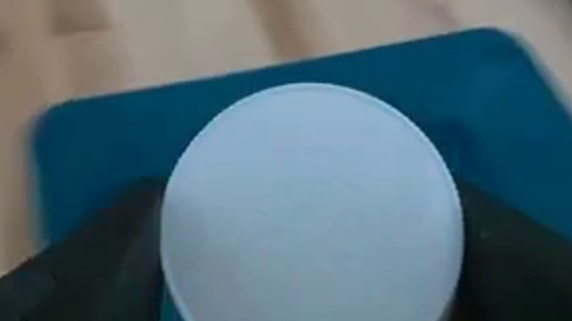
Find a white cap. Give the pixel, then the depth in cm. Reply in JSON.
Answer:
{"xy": [313, 226], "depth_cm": 9.6}

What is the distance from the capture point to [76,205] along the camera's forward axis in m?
0.316

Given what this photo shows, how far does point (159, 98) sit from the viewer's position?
1.018ft

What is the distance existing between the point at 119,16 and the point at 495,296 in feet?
1.197

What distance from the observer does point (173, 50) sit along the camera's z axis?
1.289ft

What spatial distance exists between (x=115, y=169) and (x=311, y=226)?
255mm

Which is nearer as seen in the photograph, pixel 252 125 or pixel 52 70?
pixel 252 125

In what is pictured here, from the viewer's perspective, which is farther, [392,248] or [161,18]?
[161,18]

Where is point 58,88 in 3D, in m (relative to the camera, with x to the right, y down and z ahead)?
(-0.135, -0.042, 0.364)

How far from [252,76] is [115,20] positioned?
0.129 metres

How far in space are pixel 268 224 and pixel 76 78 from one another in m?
0.305

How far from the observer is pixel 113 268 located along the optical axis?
0.234ft

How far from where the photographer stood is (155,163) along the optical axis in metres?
0.341

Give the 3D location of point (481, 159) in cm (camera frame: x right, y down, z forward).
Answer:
(11.1, -0.2, 38.5)

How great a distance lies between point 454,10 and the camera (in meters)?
0.451

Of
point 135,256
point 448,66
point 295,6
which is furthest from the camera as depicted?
point 295,6

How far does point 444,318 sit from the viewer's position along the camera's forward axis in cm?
9.0

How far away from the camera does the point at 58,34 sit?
38.4 centimetres
